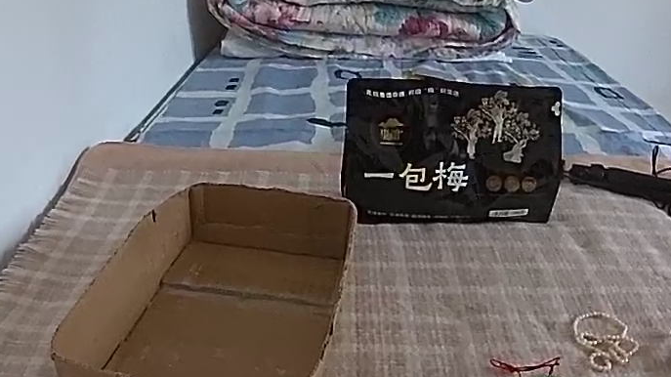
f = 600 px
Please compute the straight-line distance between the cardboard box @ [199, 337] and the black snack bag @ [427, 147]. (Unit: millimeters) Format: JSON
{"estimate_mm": 307}
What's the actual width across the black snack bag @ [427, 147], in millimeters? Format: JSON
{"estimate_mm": 147}
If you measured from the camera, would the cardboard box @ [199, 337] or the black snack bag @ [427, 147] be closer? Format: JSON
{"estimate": "cardboard box"}
